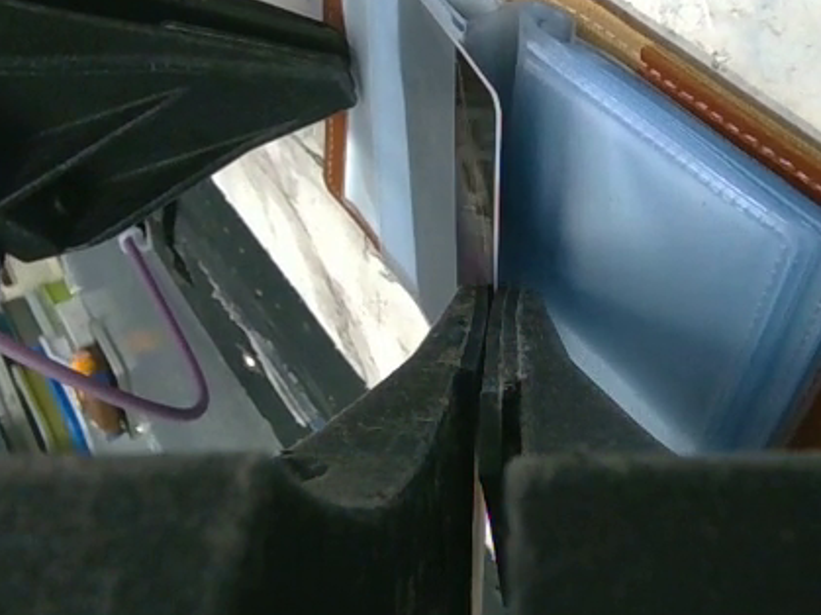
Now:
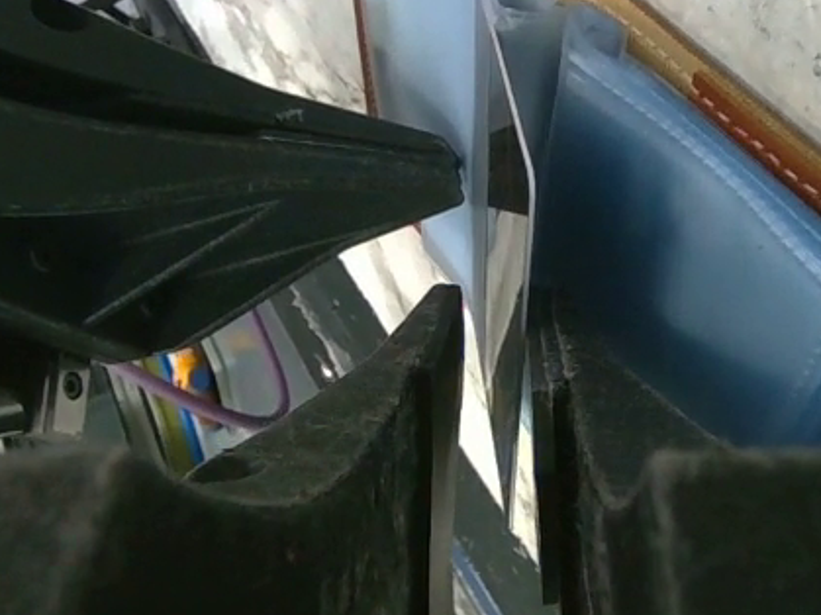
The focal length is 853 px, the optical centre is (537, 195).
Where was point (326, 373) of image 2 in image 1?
[248, 361]
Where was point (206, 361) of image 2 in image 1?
[106, 365]
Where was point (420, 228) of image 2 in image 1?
[352, 213]
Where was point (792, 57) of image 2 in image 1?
[694, 54]
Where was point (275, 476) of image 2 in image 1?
on the gripper
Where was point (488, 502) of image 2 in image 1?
hidden
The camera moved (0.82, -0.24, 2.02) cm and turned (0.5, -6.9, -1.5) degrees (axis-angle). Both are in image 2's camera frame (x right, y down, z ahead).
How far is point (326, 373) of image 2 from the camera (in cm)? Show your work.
Same point in image 1: (248, 361)
Lens distortion: small
With the camera's turn undone = (248, 361) rotated by (-0.5, 6.9, 1.5) degrees = (354, 357)
Shift in x = 354 - 326 = 28 px
Pixels from centre = 354 - 537 = -183 px
Depth = (focal length * move right - pixels from centre * move ahead) / shift = (853 * 0.82 - (-183) * 2.02) / 28 = (699.46 - (-369.66)) / 28 = 1069.12 / 28 = 38.2 cm
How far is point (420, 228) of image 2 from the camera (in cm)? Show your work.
Same point in image 1: (352, 213)
Lens distortion: small
With the camera's turn undone = (352, 213) rotated by (-0.5, 6.9, 1.5) degrees = (457, 217)
Shift in x = 457 - 420 = 37 px
Pixels from centre = 457 - 537 = -80 px
Depth = (focal length * move right - pixels from centre * move ahead) / shift = (853 * 0.82 - (-80) * 2.02) / 37 = (699.46 - (-161.6)) / 37 = 861.06 / 37 = 23.3 cm
